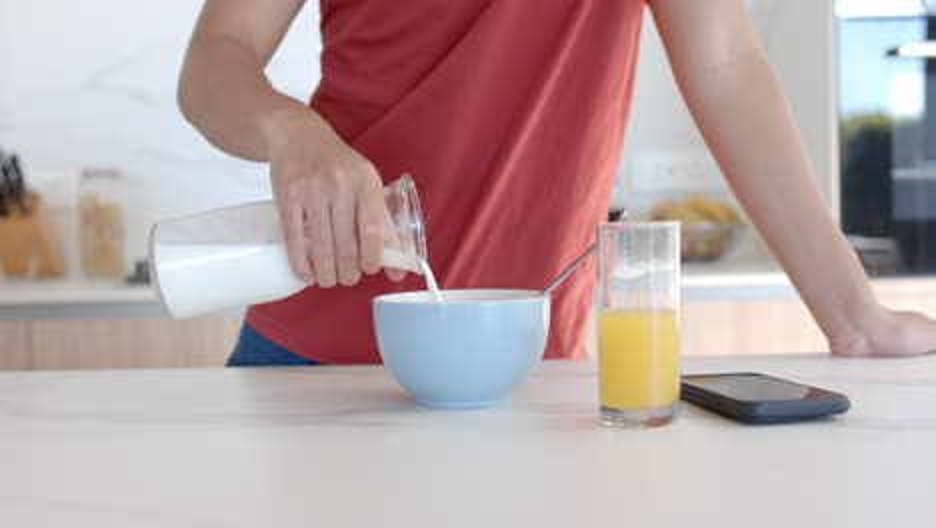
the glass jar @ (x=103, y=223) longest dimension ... 198 mm
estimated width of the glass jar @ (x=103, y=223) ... 86 mm
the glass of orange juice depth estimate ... 1114 mm
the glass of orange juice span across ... 59 mm
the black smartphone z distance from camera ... 1121 mm
